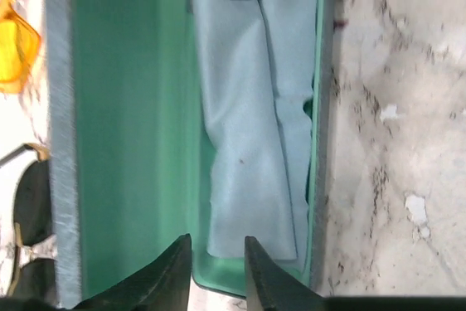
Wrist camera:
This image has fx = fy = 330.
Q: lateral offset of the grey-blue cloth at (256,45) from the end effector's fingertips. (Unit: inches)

For the grey-blue cloth at (256,45): 0.7in right.

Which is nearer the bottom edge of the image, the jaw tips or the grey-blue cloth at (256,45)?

The jaw tips are closer to the bottom edge than the grey-blue cloth at (256,45).

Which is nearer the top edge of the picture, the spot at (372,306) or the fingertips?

The fingertips are nearer the top of the picture than the spot at (372,306).

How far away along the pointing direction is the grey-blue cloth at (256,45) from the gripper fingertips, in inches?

Estimated 2.7in.

